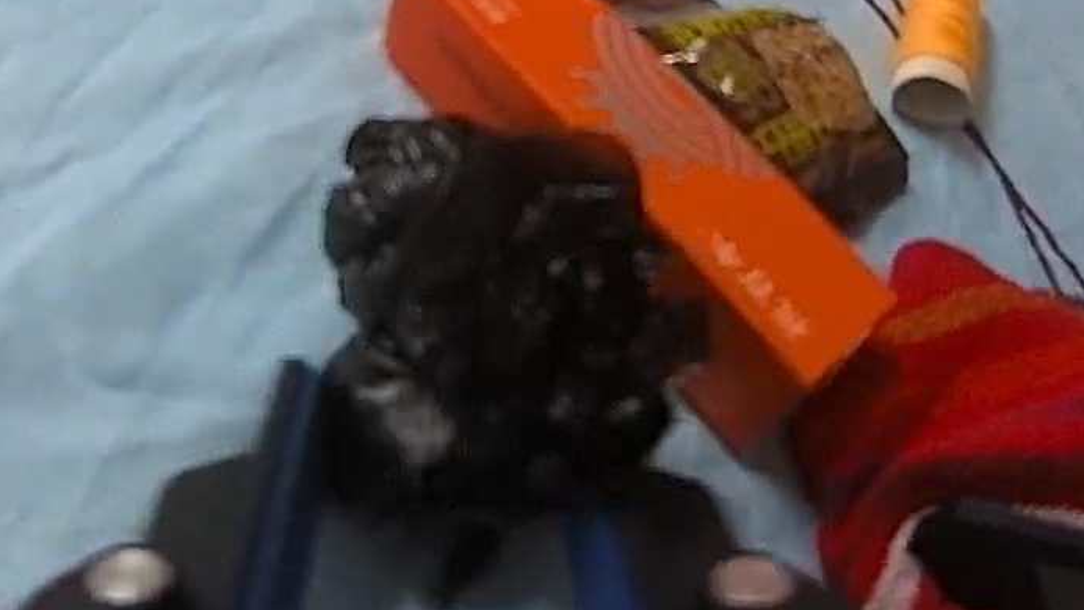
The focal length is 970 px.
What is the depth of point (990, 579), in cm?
10.4
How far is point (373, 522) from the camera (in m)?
0.12
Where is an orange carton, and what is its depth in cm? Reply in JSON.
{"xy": [495, 29], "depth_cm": 14.5}
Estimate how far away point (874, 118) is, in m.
0.16
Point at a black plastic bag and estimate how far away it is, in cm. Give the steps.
Position in the image: (503, 375)
Opposite edges: (515, 135), (515, 516)
Size in the image = 516 − 135 = 381 px
True size ≈ 4.3 cm
Distance from the camera = focal length × true size / size in the image = 970 × 4.3 / 381 = 10.9 cm
